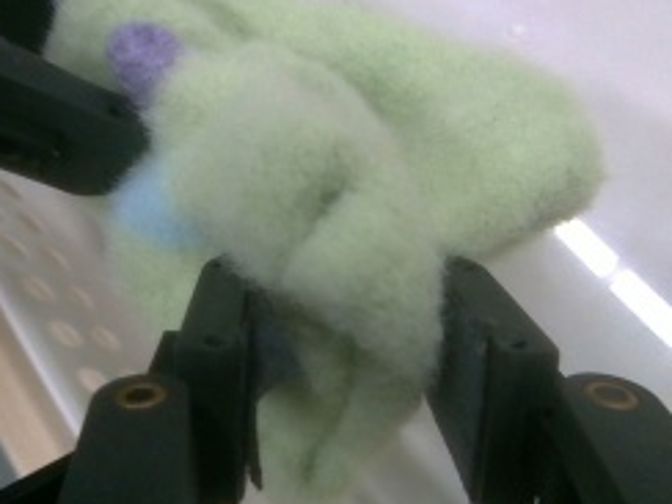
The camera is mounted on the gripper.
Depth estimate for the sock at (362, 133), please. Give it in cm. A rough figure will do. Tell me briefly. Looking through the camera, the sock at (362, 133) is about 9cm away.
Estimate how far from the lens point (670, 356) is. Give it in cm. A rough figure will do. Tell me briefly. Point (670, 356) appears at a camera distance of 14cm.
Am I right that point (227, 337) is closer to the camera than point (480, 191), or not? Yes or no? Yes.
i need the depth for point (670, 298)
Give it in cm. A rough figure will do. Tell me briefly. Point (670, 298) is at a depth of 15cm.
